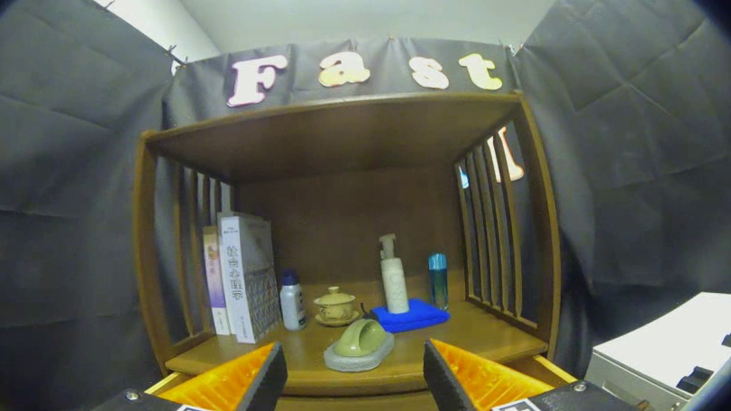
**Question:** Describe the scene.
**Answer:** An open brown wooden shelf unit with slatted sides stands in front of dark fabric, with colourful letters hung above it. Books, bottles, a lidded cup on a saucer, a folded blue cloth and a green-handled object sit on the shelf. Two orange and black gripper fingers reach in from the bottom of the view.

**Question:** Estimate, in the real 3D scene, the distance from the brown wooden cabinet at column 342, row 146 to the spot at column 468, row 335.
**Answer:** 0.418 m

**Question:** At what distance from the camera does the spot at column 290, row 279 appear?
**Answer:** 0.515 m

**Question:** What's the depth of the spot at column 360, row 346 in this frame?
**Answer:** 0.337 m

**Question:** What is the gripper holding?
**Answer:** Nothing

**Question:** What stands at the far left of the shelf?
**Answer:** Two upright books

